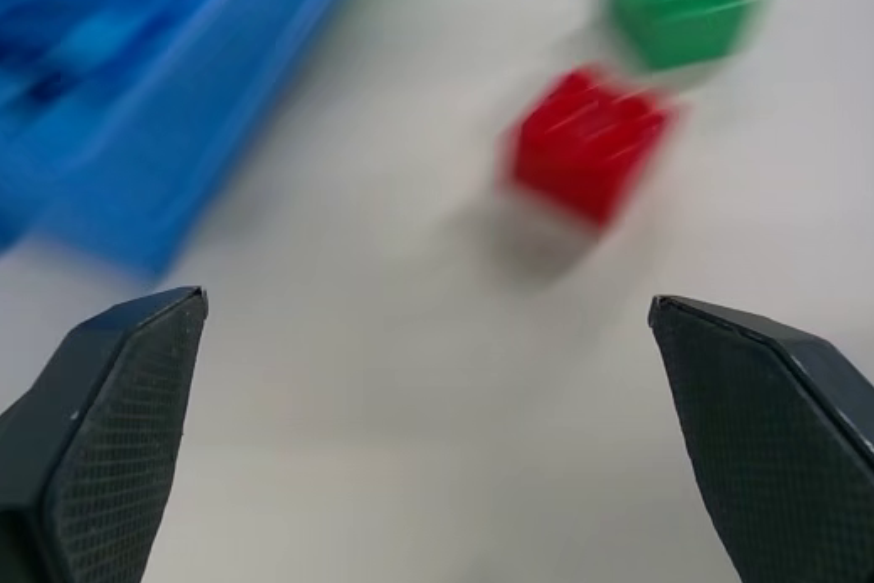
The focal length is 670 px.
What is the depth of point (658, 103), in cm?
16.4
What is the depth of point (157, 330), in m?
0.082
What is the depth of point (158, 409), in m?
0.082
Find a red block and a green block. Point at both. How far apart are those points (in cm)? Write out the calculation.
Red block: pixel (587, 143), depth ~ 15.8 cm
Green block: pixel (679, 2), depth ~ 18.7 cm
Offset in the image plane ~ 5.8 cm
Depth offset = 18.7 - 15.8 = 2.9 cm
Distance = sqrt(offset in the image plane**2 + depth offset**2) = sqrt(5.8**2 + 2.9**2) = 6.5 cm
